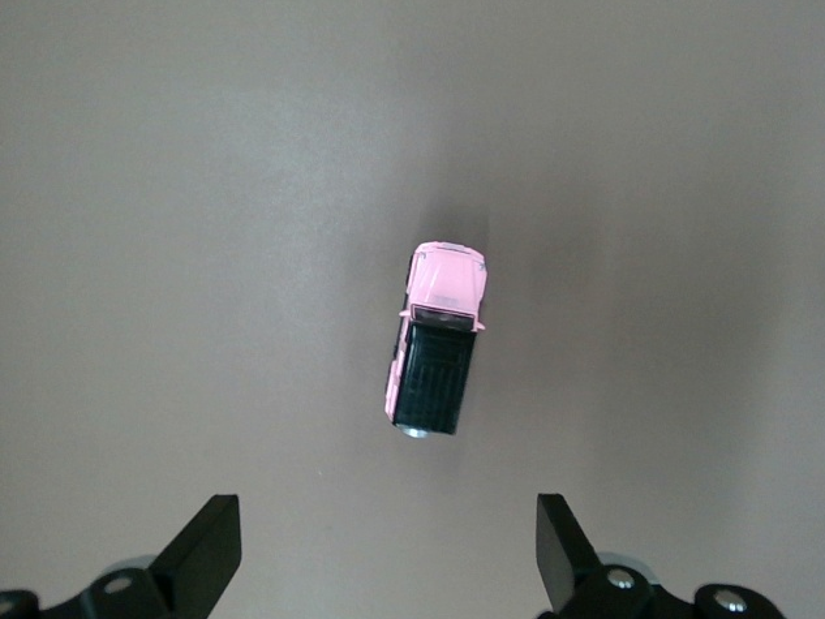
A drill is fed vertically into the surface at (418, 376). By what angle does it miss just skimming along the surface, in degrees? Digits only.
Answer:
86
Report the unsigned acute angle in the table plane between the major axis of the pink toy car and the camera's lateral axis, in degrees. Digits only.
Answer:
77
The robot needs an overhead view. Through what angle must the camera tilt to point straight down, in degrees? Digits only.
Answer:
10
